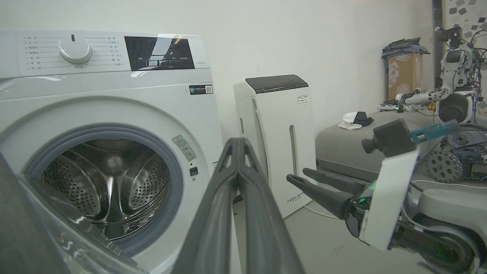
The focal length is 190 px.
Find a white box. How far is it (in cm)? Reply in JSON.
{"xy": [281, 133], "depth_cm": 89.6}
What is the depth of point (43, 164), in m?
0.360
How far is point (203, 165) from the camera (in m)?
0.541
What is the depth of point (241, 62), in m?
1.128
